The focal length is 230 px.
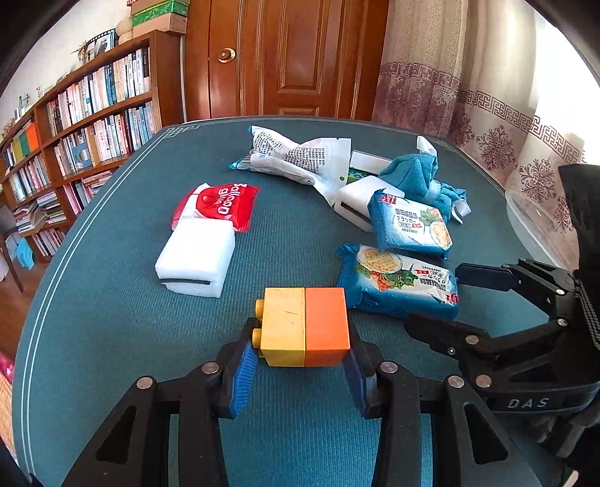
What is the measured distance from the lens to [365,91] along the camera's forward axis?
2.608 ft

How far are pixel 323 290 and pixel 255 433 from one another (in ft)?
0.285

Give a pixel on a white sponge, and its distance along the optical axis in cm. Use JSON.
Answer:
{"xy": [195, 258], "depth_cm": 13.7}

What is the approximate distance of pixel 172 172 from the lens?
26.6 cm

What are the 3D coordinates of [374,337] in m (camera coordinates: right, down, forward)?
(0.047, 0.048, 0.141)

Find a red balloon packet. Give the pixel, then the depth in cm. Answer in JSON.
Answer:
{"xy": [221, 204], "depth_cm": 17.8}

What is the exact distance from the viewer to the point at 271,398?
11.2cm

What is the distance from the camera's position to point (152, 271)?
0.161 meters

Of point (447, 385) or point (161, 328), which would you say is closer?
point (447, 385)

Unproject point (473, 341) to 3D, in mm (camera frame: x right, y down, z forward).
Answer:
(81, 37, 83)

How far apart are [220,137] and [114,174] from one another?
7.91 inches

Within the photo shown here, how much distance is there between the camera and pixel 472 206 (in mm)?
271

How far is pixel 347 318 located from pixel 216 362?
65mm

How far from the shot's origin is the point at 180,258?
5.32 inches

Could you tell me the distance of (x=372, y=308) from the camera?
0.472ft

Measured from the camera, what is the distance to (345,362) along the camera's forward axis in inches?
3.80

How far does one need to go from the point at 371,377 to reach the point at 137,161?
0.442 meters

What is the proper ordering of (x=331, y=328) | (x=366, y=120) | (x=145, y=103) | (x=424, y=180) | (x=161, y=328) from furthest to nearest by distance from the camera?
(x=366, y=120) → (x=145, y=103) → (x=424, y=180) → (x=161, y=328) → (x=331, y=328)

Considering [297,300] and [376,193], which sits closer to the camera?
[297,300]

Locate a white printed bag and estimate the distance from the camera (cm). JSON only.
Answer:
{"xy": [293, 157], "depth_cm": 22.6}
